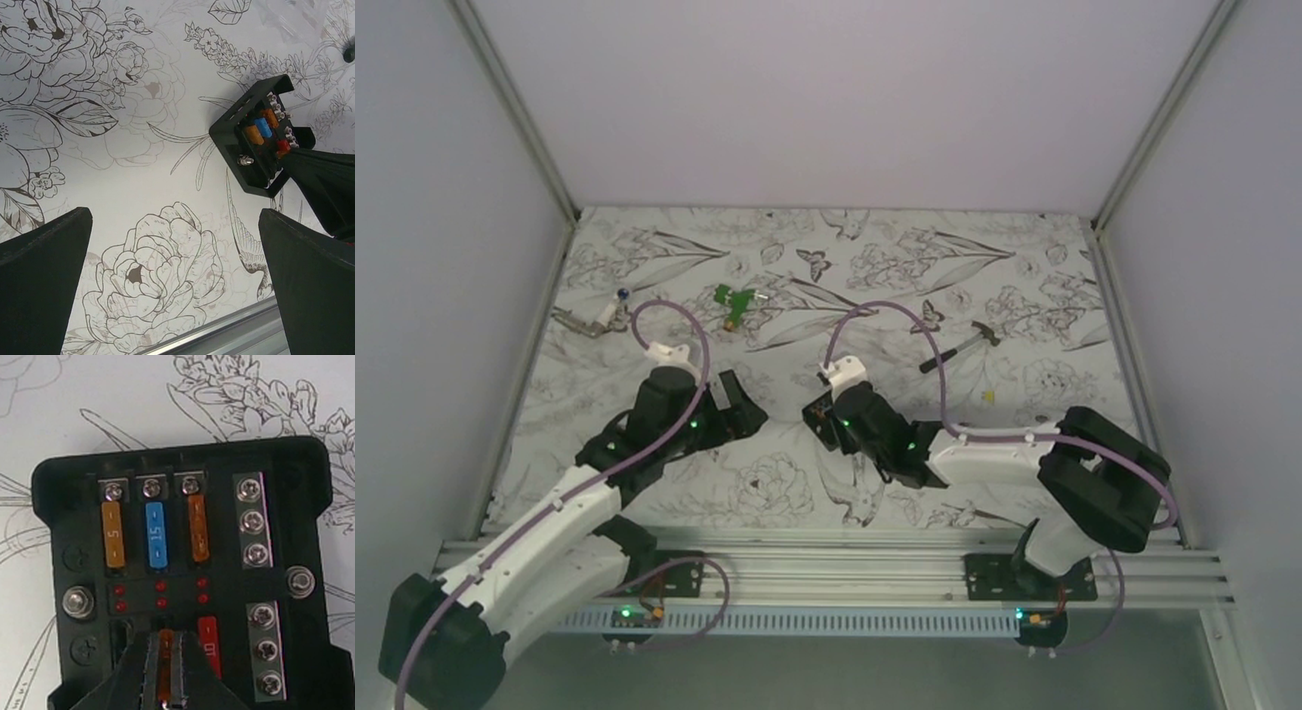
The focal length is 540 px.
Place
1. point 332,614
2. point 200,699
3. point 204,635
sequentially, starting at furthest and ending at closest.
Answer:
1. point 332,614
2. point 204,635
3. point 200,699

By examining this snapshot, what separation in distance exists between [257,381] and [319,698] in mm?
112

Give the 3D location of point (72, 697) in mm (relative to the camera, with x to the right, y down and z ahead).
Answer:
(-32, 50, 162)

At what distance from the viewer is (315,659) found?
0.16 metres

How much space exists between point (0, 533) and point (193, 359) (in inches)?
3.66

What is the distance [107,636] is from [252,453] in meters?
0.07

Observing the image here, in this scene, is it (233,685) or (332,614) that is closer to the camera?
(233,685)

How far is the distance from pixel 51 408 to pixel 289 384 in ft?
0.28

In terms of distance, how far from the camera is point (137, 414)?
0.20 m

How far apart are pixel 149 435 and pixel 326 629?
9.1cm

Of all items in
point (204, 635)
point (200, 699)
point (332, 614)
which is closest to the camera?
point (200, 699)

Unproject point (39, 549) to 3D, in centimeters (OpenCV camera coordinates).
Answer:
(-4.9, 0.6, 19.0)

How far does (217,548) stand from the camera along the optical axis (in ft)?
0.53

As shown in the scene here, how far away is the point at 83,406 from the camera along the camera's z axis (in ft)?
0.65

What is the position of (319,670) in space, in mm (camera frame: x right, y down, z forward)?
(42, 41, 159)

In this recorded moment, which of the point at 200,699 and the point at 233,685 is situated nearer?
the point at 200,699

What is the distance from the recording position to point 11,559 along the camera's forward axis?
190 millimetres

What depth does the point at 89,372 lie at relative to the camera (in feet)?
0.66

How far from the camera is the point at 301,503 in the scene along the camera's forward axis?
16.7cm

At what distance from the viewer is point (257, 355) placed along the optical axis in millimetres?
202

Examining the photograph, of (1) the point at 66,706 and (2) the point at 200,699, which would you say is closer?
(2) the point at 200,699

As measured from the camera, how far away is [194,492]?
0.533 feet

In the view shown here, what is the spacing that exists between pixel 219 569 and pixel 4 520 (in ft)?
0.27
